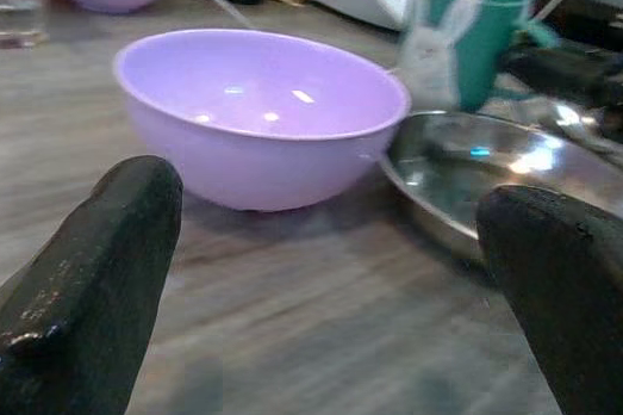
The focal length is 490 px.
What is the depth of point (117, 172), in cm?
8.8
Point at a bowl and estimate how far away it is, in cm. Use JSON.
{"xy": [268, 122], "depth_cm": 28.6}
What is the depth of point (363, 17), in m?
0.612
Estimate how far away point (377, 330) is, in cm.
19.0
